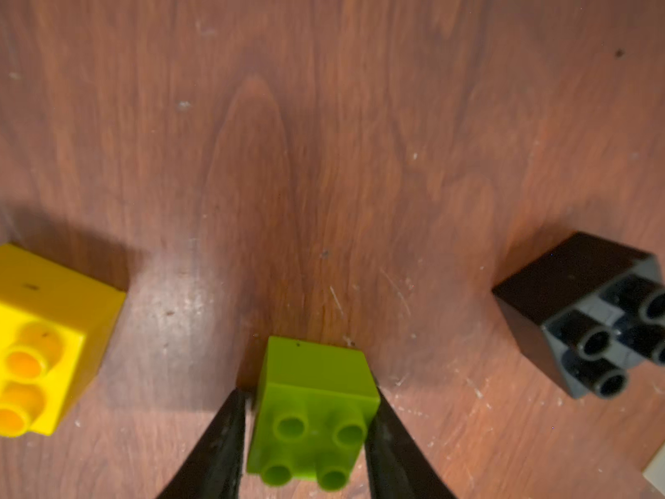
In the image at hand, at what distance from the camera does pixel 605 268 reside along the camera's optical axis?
0.082 meters

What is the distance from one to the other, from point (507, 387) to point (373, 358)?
0.055 meters

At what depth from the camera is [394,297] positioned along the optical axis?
0.299 ft

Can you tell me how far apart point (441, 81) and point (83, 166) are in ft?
0.303

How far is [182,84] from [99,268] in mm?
52

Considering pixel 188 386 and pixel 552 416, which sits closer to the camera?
pixel 188 386

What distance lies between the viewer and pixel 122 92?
0.062 metres

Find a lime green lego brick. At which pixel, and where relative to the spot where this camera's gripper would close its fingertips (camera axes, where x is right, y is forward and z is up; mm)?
(313, 413), offset (1, -19, 8)

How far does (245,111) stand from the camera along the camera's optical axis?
0.068 meters

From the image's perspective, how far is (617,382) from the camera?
0.086 metres

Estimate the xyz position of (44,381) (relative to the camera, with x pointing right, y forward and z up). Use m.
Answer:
(-0.071, 0.064, -0.030)

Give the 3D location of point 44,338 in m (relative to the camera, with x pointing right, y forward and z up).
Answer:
(-0.066, 0.060, -0.019)

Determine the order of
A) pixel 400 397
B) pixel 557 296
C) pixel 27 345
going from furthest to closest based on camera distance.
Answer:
pixel 400 397, pixel 557 296, pixel 27 345

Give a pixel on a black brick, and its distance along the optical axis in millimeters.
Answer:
[596, 311], 82 millimeters

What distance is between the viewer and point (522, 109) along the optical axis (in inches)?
3.11

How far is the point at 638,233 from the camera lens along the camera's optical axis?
98mm

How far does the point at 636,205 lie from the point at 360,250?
3.49 inches

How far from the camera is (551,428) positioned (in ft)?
0.400

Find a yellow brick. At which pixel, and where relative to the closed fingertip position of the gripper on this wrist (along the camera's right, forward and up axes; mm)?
(8, 337), offset (-69, -36, 31)
